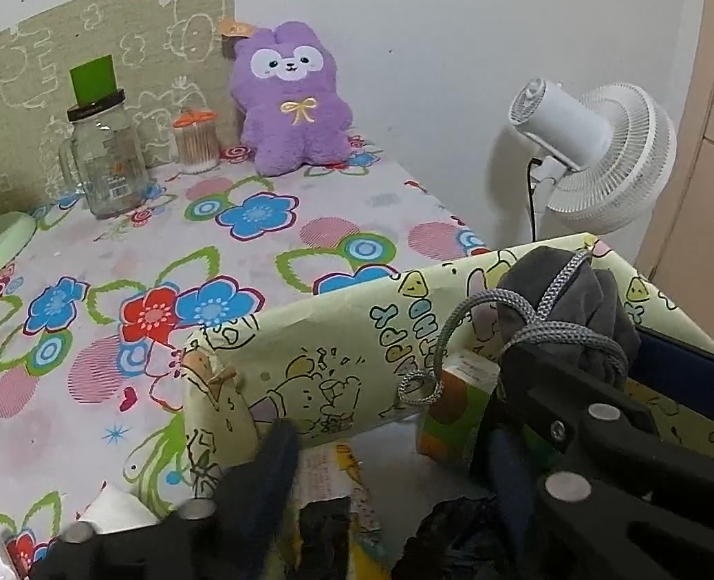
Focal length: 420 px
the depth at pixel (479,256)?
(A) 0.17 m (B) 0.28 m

(A)

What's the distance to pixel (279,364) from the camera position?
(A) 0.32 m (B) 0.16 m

(B)

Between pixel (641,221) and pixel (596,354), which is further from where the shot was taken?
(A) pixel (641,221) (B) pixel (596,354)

(A)

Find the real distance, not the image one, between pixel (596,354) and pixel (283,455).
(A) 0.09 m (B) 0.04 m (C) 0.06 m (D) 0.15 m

(A)

